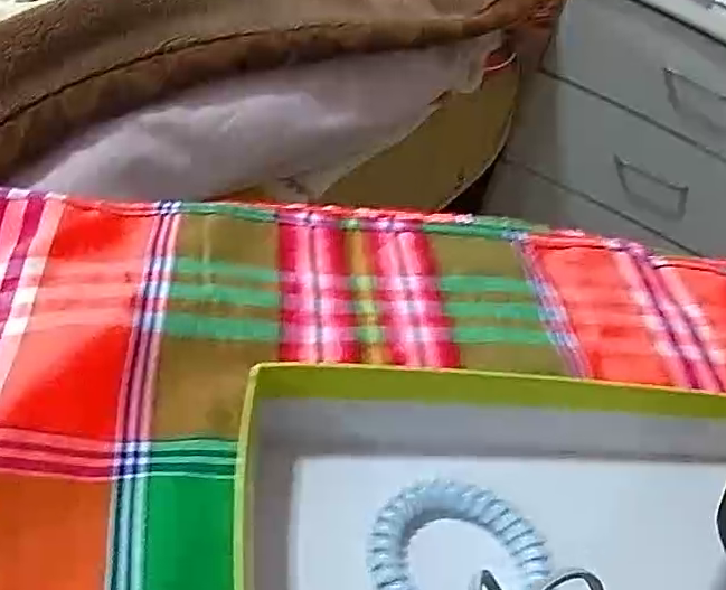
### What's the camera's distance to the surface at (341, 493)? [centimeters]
about 20 cm

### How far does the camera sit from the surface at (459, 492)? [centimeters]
about 20 cm

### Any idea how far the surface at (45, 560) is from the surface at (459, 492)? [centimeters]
about 12 cm

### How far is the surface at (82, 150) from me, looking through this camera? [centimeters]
about 38 cm

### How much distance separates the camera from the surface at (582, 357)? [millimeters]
about 264 mm

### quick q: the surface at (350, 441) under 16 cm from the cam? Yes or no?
no

